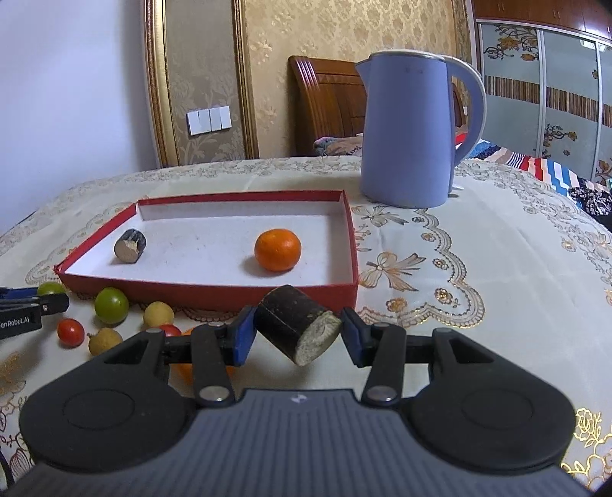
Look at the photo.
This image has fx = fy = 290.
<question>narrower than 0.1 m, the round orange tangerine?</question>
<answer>Yes</answer>
